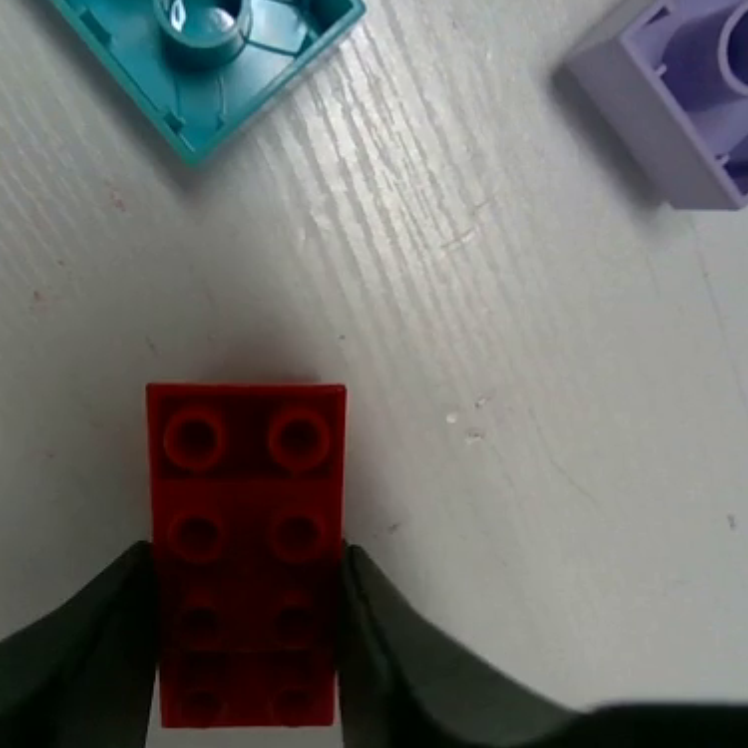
### In the horizontal range covered by the lavender plastic brick near (x=741, y=74) and the red two-by-four studded plastic brick near (x=246, y=465), is the red two-by-four studded plastic brick near (x=246, y=465) at the right or left end?
Left.

### To get the lavender plastic brick near (x=741, y=74) closer to the gripper, should someone slide it right or left in the camera image?
Left.

### Would panning the wrist camera slightly left bring the teal plastic brick near (x=204, y=32) nearer the image centre?
Yes.

